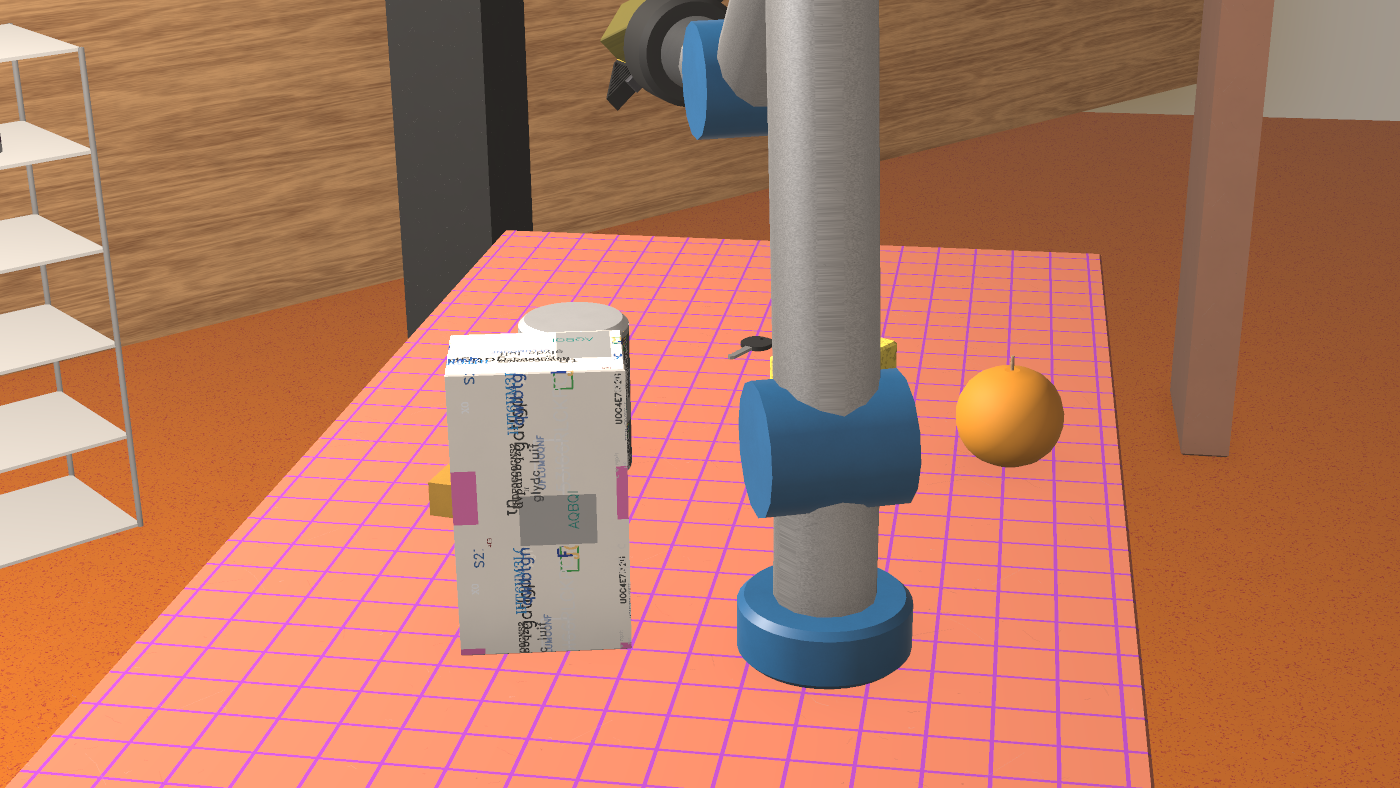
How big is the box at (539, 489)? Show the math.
Physical span ≈ 17.9 cm
Edge pixels: (533, 333), (546, 651)
Span in the image = sqrt((546 - 533)^2 + (651 - 333)^2) = 318 px
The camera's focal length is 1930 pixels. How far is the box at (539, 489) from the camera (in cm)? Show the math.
Depth = focal length * physical span / span in the image = 1930 * 17.9 / 318 = 108.6 cm
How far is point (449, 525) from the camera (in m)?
1.243
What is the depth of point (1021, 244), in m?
4.447
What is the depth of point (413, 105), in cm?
294.6
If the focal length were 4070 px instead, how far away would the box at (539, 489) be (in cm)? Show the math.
Depth = focal length * physical span / span in the image = 4070 * 17.9 / 318 = 229.1 cm
